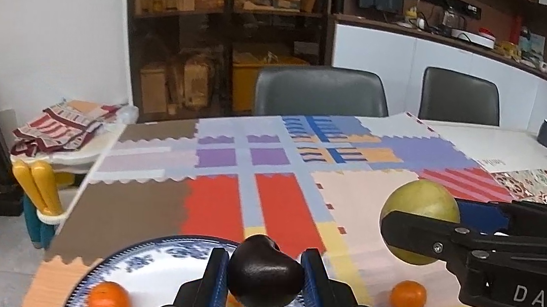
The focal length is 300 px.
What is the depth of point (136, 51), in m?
1.106
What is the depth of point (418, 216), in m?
0.140
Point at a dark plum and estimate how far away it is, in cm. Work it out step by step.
Position in the image: (264, 279)
Edge pixels: (233, 252), (291, 302)
Size in the image = sqrt((291 - 233)**2 + (302 - 252)**2) = 77 px
True size ~ 2.8 cm
Depth = focal length * true size / size in the image = 300 * 2.8 / 77 = 10.9 cm
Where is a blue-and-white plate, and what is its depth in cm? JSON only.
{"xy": [170, 259], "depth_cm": 28.6}
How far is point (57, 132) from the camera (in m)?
1.110
